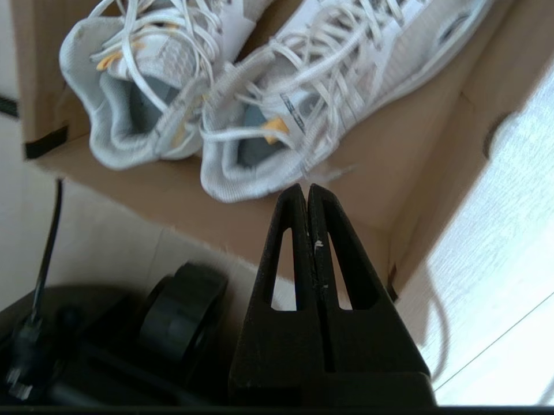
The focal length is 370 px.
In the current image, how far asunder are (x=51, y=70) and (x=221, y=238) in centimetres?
20.2

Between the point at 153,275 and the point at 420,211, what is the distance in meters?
0.398

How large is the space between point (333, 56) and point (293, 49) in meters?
0.029

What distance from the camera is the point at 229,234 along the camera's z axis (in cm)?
30.2

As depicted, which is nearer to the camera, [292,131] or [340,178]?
[292,131]

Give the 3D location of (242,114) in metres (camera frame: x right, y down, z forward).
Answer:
(-0.024, -0.066, 0.263)

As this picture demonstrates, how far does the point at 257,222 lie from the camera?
0.325 m

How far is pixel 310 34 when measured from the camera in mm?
243

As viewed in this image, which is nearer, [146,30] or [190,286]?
[146,30]

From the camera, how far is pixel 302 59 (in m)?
0.246

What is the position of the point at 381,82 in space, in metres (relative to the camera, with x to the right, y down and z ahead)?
(0.075, -0.089, 0.265)

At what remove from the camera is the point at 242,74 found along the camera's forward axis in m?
0.248

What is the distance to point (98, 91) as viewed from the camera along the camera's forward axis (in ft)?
0.922

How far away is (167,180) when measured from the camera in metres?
0.337

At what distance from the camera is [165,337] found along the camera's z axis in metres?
0.373

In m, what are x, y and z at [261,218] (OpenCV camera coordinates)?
(-0.014, 0.009, 0.333)

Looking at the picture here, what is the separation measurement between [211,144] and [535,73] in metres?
0.196

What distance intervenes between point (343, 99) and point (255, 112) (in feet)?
0.199

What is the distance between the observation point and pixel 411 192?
0.347 meters

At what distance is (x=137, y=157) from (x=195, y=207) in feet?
0.204
